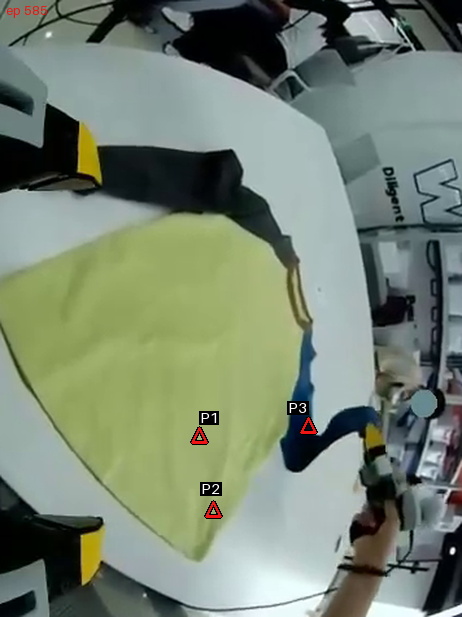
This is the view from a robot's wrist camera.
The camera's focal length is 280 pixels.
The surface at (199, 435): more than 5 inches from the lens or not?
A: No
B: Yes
B
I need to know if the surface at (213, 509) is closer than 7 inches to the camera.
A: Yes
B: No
B
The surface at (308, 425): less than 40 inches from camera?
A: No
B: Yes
B
